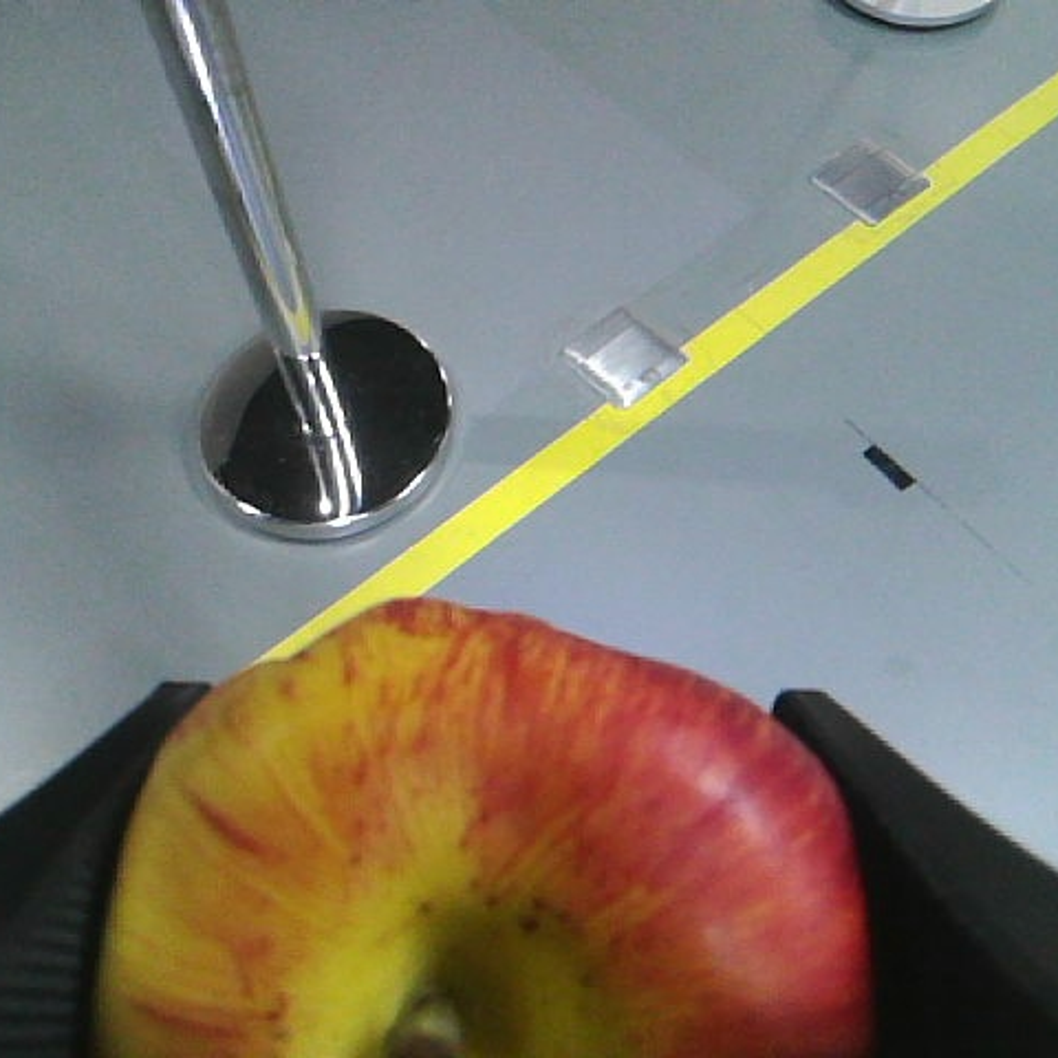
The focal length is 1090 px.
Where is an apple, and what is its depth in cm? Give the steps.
Pixel: (452, 832)
Edge pixels: (128, 828), (849, 828)
Apparent span = 849 - 128 = 721 px
True span: about 6.3 cm
Distance = focal length * true span / apparent span = 1090 * 6.3 / 721 = 9.5 cm
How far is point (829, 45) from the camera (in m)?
1.637
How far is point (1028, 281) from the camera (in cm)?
139.7
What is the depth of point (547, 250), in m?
1.462
